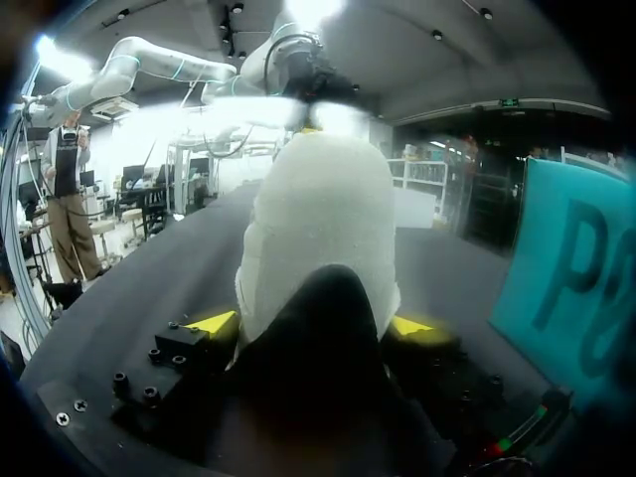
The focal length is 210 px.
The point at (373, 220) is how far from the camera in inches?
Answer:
2.7 in
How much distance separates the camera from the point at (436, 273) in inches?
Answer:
9.6 in
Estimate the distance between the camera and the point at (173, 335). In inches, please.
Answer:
2.4 in
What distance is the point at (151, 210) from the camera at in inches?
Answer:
88.2 in
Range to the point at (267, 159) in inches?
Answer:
151.1 in
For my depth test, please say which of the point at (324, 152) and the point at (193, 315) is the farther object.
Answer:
The point at (193, 315)
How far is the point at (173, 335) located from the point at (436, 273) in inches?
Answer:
11.2 in
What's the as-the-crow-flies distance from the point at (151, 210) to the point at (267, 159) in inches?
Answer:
94.0 in
